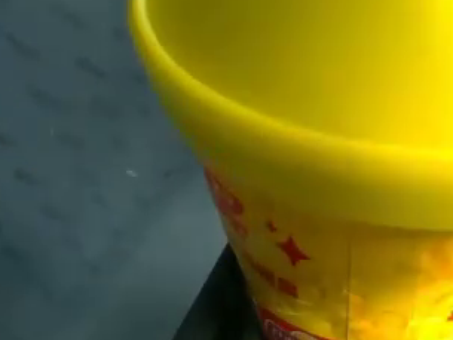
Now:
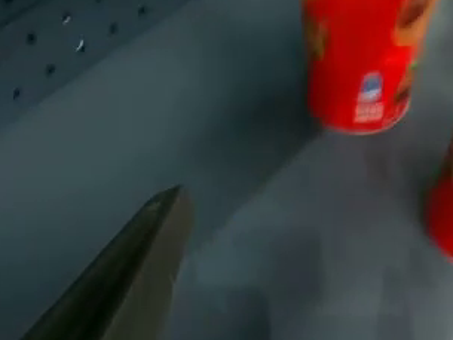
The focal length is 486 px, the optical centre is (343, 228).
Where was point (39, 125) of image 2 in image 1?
out of view
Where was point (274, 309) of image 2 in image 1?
out of view
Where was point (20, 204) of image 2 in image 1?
out of view
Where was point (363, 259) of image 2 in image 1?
out of view
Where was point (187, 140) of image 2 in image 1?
out of view
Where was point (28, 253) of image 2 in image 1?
out of view
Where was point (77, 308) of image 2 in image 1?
on the gripper
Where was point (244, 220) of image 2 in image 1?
out of view
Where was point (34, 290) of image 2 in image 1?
out of view
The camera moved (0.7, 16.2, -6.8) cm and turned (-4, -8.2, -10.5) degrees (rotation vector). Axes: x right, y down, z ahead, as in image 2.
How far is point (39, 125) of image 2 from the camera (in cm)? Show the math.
In image 1: out of view, so can't triangulate
Depth ≈ 29.1 cm
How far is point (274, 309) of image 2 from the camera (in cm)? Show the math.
In image 1: out of view, so can't triangulate
Depth ≈ 23.6 cm
